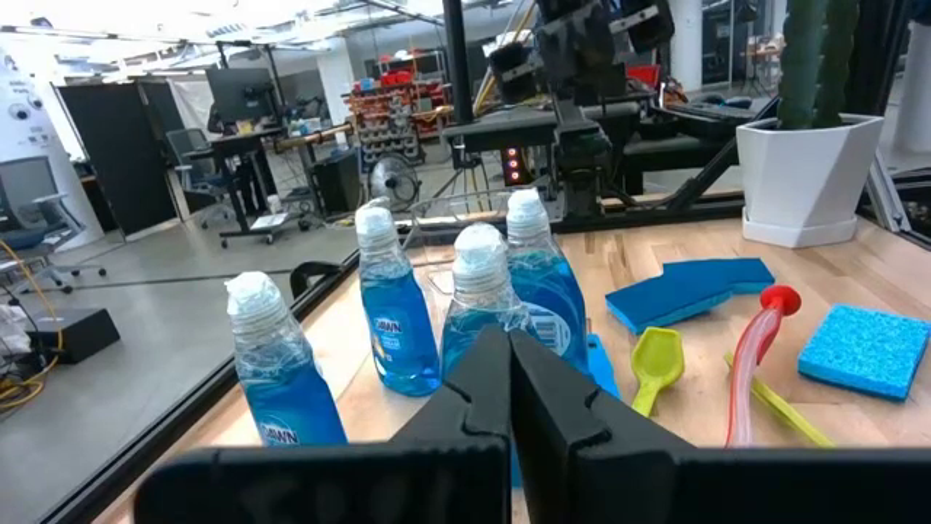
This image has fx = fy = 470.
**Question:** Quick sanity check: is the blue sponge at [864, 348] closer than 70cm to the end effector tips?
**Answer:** Yes.

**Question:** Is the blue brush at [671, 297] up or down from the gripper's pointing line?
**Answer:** Down.

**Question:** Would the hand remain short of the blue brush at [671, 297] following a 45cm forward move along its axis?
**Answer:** No.

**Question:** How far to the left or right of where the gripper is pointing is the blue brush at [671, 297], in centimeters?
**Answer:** 18.2cm to the right.

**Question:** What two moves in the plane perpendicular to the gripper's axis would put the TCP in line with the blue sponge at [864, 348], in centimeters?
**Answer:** 27.6cm to the right, 11.5cm down.

